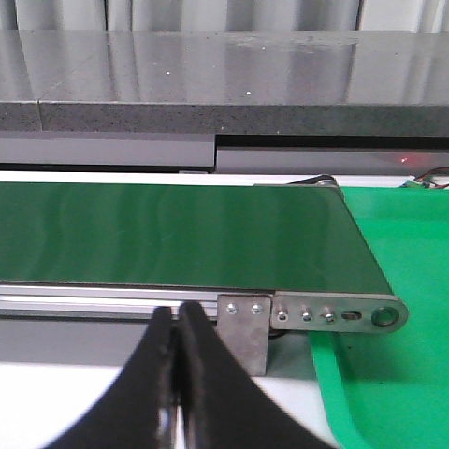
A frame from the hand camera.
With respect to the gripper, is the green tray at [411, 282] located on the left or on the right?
Right.
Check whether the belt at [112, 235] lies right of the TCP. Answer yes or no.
No.
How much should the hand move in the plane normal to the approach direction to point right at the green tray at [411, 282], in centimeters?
20.3 centimetres right, 12.8 centimetres down.
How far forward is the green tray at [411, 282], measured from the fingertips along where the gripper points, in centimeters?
26.5 centimetres.
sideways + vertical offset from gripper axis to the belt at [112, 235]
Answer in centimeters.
5.2 centimetres left, 6.9 centimetres down.
